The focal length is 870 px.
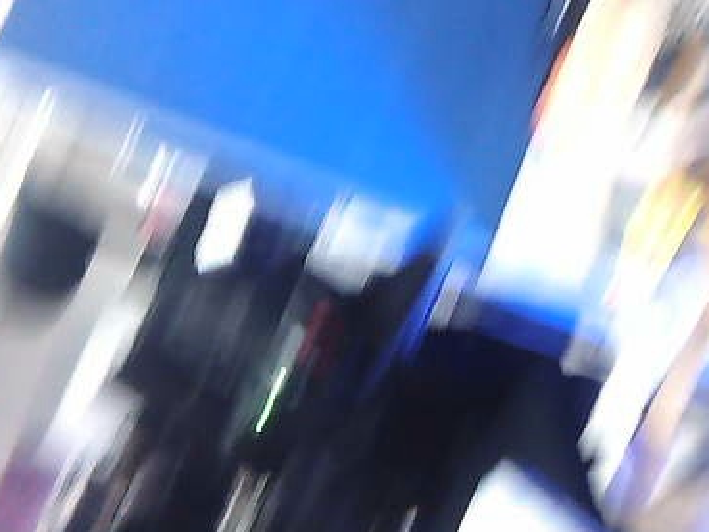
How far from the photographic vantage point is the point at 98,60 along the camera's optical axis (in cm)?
62.7

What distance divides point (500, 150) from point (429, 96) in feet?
0.25

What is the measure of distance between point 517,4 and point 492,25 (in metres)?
0.03

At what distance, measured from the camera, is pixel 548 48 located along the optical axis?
0.74m

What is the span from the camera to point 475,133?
719 millimetres

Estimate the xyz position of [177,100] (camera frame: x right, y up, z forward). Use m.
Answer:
(-0.127, 0.120, 0.643)

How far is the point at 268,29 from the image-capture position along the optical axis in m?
0.67

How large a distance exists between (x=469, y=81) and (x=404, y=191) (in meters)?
0.11

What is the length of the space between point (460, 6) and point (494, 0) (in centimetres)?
3.5

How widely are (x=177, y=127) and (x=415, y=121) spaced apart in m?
0.19

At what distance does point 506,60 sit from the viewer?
73.1 centimetres

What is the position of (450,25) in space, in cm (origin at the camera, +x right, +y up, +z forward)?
(7.9, 20.0, 71.4)

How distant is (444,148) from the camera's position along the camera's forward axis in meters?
0.71

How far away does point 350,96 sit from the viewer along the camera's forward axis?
684 mm

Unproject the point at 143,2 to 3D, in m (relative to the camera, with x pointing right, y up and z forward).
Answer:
(-0.150, 0.189, 0.636)

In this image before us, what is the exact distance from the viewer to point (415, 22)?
0.70m

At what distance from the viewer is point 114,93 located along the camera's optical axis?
0.63 meters

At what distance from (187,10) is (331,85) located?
118mm
